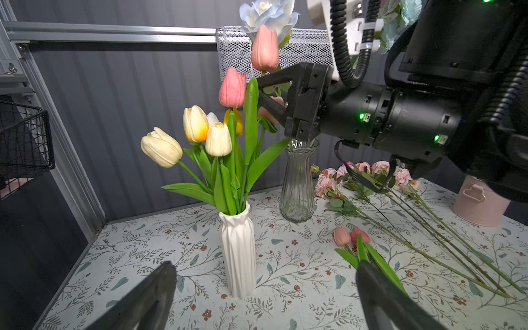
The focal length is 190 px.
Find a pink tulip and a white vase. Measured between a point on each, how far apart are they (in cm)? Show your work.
Pink tulip: pixel (264, 49), depth ~ 21.6 cm
White vase: pixel (238, 251), depth ~ 30.4 cm
Difference in the image plane ~ 26.5 cm
Depth difference = 30.4 - 21.6 = 8.8 cm
Total distance = sqrt(difference in the image plane**2 + depth difference**2) = sqrt(26.5**2 + 8.8**2) = 27.9 cm
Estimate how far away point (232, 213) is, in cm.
29.2
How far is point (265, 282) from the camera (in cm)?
38.0
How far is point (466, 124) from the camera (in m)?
0.14
